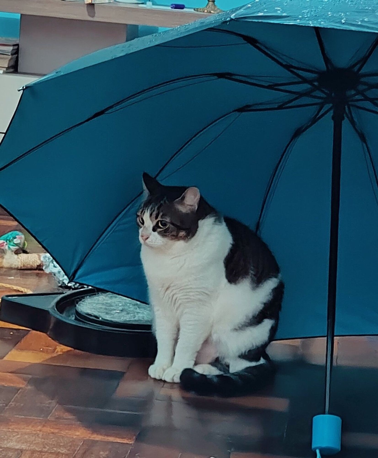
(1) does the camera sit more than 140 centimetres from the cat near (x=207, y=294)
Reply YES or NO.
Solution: YES
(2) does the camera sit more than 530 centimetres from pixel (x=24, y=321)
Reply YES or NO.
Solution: NO
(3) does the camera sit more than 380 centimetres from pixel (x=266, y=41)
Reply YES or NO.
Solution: NO
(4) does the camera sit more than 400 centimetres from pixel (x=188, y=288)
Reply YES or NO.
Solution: NO
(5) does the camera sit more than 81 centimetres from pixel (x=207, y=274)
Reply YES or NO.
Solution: YES
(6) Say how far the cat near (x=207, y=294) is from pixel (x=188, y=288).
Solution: ~3.6 centimetres
